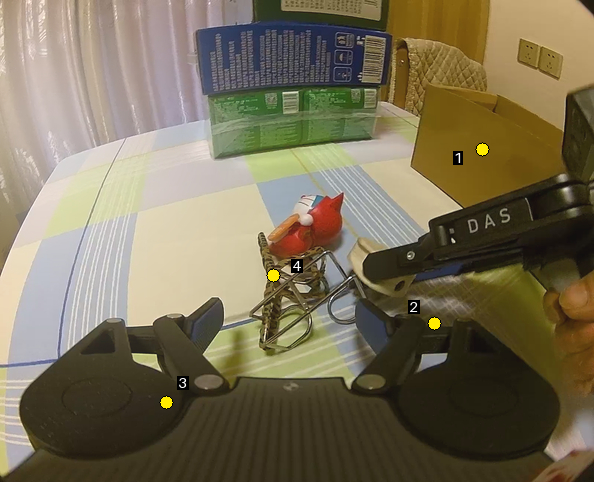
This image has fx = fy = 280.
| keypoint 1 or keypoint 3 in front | keypoint 3 |
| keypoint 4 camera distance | 7.8 in |
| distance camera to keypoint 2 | 7.5 in |
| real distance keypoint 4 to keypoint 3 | 5.9 in |
